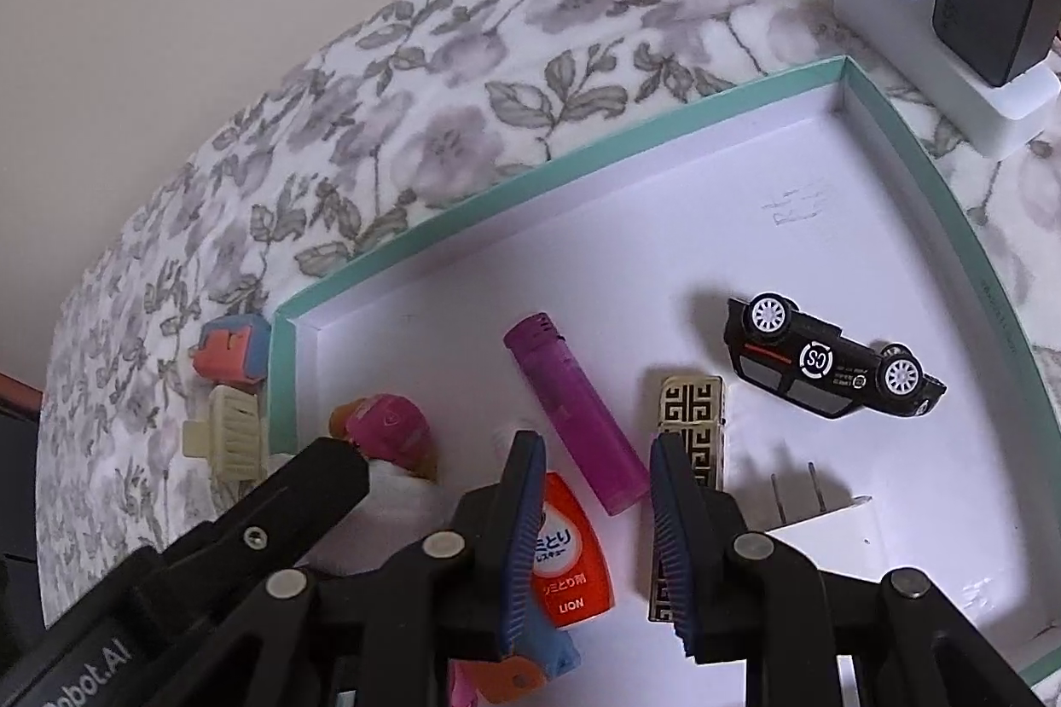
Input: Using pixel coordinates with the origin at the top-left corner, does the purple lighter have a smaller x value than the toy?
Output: yes
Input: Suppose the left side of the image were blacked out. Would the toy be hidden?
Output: no
